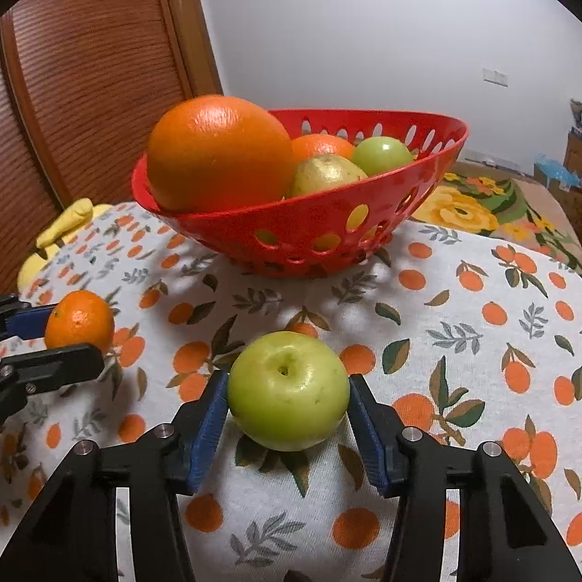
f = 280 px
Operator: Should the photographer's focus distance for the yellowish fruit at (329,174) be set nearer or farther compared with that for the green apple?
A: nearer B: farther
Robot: B
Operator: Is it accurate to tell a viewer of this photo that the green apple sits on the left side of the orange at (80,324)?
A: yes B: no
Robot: B
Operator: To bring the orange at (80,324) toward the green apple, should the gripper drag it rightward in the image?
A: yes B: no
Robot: A
